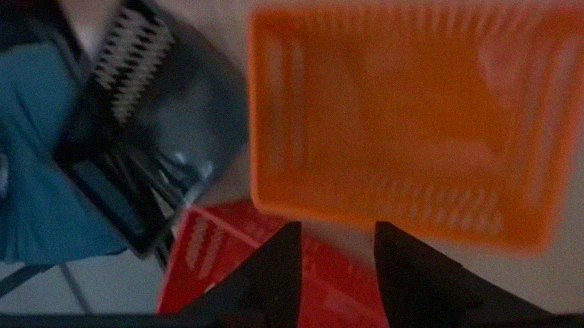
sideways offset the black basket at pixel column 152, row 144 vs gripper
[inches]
Just about 5.4 inches left.
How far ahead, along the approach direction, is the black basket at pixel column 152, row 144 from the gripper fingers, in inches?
The black basket at pixel column 152, row 144: 7.0 inches.
